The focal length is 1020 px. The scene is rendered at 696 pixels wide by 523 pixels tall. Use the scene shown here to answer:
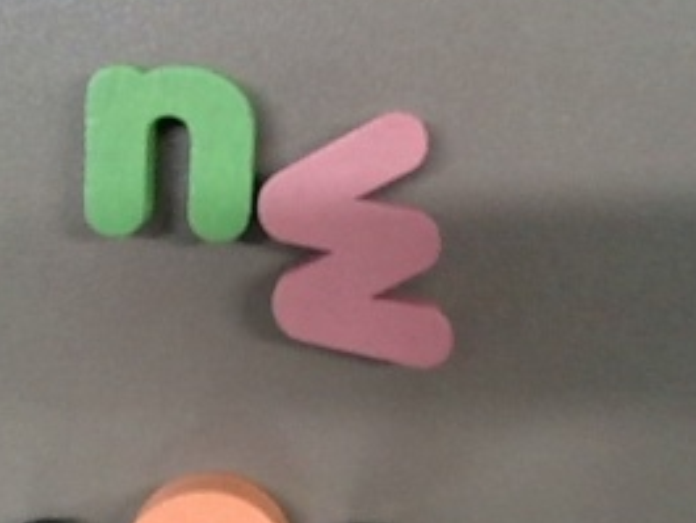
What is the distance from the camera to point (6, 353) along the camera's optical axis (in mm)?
151

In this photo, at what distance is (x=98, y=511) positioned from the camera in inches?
6.13

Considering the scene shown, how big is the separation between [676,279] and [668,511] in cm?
3.5

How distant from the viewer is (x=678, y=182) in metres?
0.149

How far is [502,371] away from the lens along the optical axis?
0.154m

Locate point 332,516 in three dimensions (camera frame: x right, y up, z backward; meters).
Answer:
(-0.003, -0.039, -0.157)

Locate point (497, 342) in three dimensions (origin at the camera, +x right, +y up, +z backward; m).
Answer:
(0.022, -0.012, -0.153)

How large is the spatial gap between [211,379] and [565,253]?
55 mm

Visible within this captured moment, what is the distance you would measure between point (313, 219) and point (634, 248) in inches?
1.86

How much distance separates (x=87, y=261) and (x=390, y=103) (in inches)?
1.97

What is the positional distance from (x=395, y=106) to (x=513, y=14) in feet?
0.069

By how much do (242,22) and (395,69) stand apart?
2.3cm

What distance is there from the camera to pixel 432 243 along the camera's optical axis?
5.61 inches

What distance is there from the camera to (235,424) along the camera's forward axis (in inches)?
6.06

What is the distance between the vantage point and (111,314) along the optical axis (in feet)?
0.493

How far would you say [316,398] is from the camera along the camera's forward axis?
15.4 cm

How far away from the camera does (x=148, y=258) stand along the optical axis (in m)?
0.149

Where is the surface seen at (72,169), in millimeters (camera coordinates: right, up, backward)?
(-40, 14, -146)
